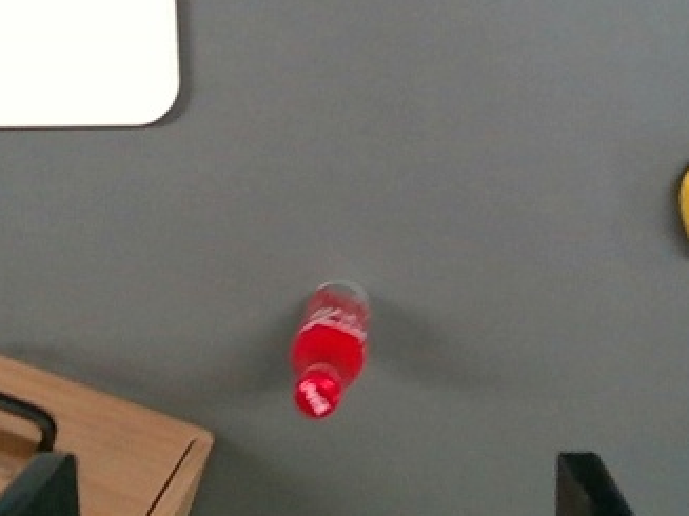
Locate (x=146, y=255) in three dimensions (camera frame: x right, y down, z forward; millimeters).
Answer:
(-164, -3, 679)

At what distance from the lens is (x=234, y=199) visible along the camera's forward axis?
0.665m

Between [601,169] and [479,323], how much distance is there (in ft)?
0.526

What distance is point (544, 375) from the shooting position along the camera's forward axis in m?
0.687

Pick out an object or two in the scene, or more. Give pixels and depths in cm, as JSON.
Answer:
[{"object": "coke bottle", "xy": [329, 354], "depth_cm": 54.5}]

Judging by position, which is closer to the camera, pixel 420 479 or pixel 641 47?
pixel 641 47

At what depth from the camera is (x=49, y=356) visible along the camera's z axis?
0.703 meters

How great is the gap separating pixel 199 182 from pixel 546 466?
0.380 metres

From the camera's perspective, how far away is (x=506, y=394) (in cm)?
69.3

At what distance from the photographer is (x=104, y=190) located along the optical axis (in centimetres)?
66.9

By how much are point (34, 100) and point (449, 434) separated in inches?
17.41

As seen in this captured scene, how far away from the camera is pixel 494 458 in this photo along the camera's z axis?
706mm

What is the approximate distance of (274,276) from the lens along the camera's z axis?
67.9 cm

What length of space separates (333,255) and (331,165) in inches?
2.95

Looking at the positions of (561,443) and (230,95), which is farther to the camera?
(561,443)

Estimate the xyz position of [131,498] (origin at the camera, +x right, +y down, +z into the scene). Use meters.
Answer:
(-0.146, 0.165, 0.577)

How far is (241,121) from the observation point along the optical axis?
25.61 inches
